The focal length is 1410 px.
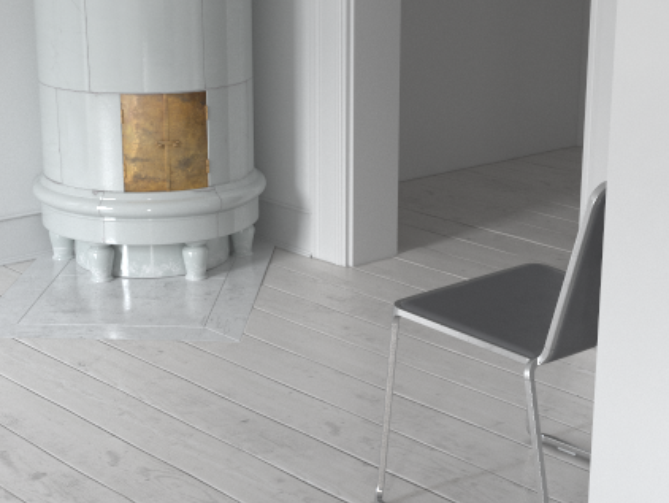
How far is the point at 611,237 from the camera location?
92.8 inches

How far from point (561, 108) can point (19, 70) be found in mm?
2889

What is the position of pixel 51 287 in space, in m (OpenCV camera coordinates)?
(-0.91, 0.12, 4.56)

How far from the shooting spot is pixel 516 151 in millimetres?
6519

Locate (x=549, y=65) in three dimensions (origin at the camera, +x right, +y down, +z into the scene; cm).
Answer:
(101, -87, 655)

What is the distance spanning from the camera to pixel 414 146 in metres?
6.06

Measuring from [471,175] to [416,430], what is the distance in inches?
113

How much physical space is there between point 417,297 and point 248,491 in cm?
59

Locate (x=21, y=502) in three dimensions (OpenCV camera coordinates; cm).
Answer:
(-68, 54, 307)

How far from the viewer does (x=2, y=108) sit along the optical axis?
4717 mm

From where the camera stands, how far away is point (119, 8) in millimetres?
4330

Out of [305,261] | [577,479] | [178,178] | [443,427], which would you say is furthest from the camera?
[305,261]

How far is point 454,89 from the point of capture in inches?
242

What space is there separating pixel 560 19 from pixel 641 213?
14.4 ft

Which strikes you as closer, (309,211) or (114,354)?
(114,354)

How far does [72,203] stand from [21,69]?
543mm

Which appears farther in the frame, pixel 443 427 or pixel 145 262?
pixel 145 262

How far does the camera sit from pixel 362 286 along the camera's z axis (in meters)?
4.59

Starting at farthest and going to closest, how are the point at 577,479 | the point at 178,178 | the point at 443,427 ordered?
the point at 178,178 > the point at 443,427 > the point at 577,479

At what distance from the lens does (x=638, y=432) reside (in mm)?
2387

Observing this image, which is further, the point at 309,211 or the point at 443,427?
the point at 309,211

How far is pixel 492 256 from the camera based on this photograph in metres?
4.93

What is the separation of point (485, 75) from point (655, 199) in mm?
4061
